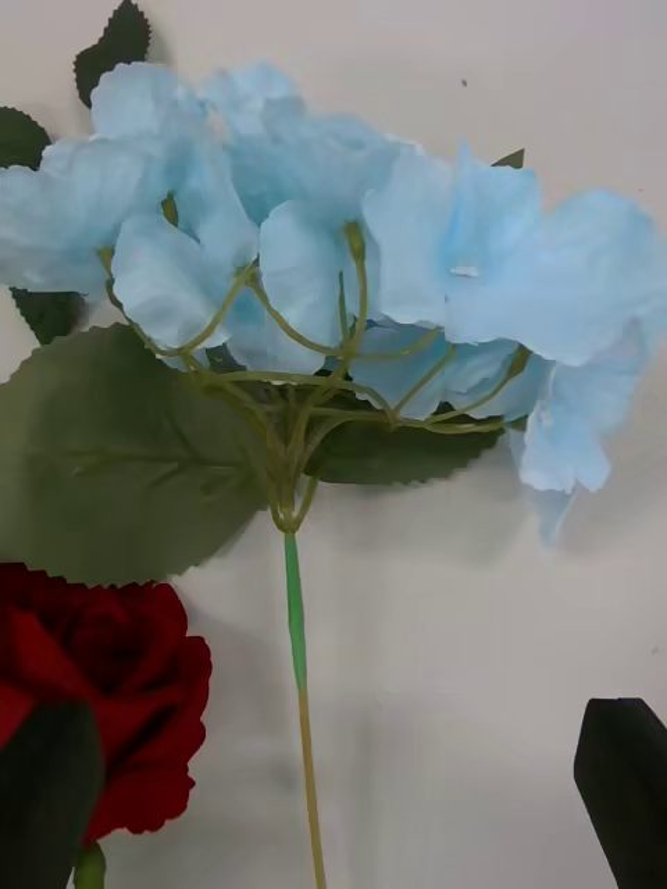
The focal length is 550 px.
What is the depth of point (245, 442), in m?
0.18
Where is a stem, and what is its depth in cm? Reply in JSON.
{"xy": [295, 603], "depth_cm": 17.3}
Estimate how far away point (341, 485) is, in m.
0.18
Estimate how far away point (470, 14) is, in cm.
18.1
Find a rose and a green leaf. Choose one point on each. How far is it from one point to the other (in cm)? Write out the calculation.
Rose: at (107, 636), depth ≈ 18.0 cm
Green leaf: at (128, 32), depth ≈ 19.1 cm
Offset across the image ≈ 21.0 cm
Depth offset = 19.1 − 18.0 = 1.1 cm
Distance = √(offset across the image² + depth offset²) = √(21.0² + 1.1²) = 21.0 cm
